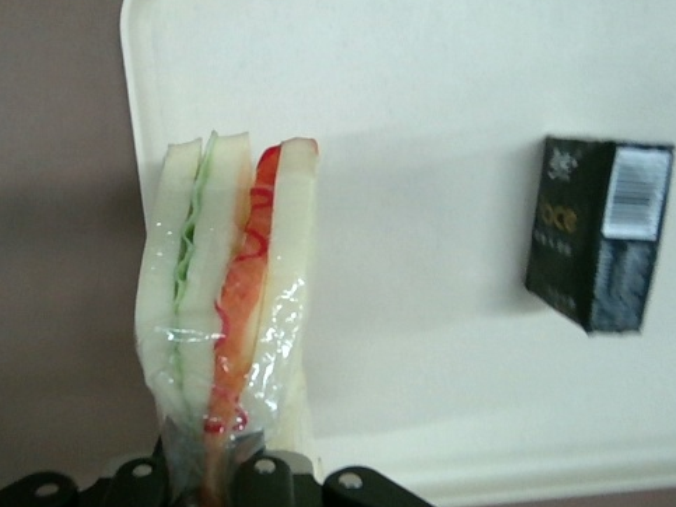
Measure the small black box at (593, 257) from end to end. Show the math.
True size ≈ 7.1 cm
Edge pixels: (583, 327), (610, 140)
Size in pixels = √((610 - 583)² + (327 - 140)²) = 189 px
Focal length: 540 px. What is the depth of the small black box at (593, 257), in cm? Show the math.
Distance from the camera = focal length · true size / size in pixels = 540 · 7.1 / 189 = 20.3 cm
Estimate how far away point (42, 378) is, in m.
0.263
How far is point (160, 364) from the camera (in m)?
0.120
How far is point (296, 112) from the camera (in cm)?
24.4
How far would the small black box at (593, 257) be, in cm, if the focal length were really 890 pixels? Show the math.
Distance from the camera = focal length · true size / size in pixels = 890 · 7.1 / 189 = 33.4 cm
